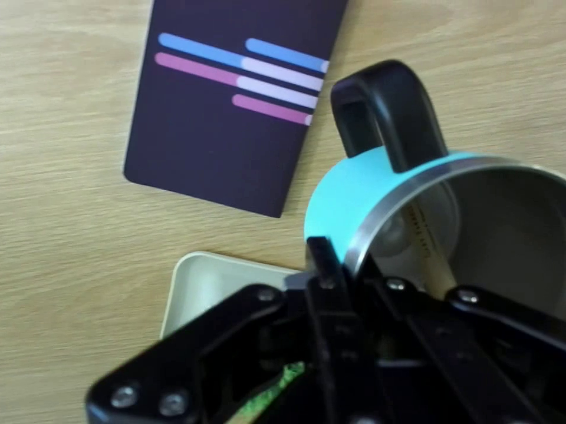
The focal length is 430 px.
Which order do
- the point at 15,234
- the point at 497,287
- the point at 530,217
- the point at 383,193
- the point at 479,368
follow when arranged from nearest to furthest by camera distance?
the point at 479,368
the point at 383,193
the point at 530,217
the point at 497,287
the point at 15,234

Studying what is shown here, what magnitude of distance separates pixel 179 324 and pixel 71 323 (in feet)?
0.335

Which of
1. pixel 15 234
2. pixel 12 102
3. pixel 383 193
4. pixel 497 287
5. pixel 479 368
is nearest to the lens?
pixel 479 368

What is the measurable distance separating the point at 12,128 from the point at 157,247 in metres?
0.150

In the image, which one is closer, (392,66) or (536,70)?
(392,66)

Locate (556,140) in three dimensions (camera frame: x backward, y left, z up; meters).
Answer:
(-0.390, -0.237, 0.062)

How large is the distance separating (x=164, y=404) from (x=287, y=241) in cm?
31.5

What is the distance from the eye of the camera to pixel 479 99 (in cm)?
37.0

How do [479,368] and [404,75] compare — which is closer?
[479,368]

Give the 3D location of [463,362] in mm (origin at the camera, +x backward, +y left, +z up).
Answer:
(-89, -36, -31)

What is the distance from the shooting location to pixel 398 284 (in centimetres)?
13.0

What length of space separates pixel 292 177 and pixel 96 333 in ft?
0.788

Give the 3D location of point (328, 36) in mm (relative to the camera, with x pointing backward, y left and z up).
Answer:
(-329, -34, 132)

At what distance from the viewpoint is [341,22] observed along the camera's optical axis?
33.6 centimetres

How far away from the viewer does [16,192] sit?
0.349 metres

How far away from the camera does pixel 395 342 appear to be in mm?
113

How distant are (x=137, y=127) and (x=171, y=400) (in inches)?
11.24

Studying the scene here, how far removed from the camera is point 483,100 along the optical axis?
1.216 ft

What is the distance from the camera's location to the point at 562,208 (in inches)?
6.59

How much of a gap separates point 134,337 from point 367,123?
12.91 inches

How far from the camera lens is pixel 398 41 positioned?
346mm

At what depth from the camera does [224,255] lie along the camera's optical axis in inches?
15.48

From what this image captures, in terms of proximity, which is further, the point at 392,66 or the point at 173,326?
the point at 173,326
